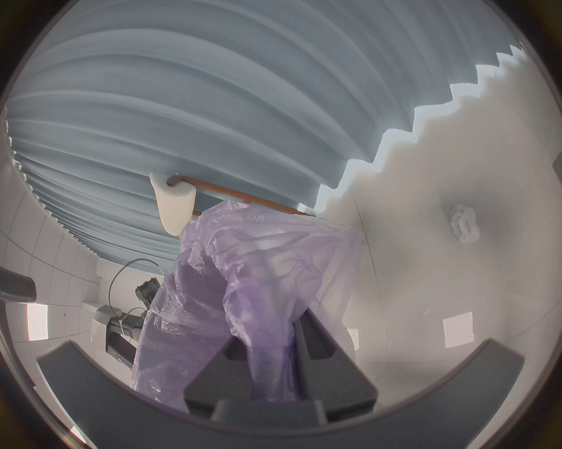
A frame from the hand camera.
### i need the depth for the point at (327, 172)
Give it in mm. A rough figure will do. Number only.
623

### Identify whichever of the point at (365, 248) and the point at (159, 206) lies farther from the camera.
point at (159, 206)

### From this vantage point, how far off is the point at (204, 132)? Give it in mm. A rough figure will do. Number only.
487

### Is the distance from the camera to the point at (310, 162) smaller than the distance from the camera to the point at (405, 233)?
no

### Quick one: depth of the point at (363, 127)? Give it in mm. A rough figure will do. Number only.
447

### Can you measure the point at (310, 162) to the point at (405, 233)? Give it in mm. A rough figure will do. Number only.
435

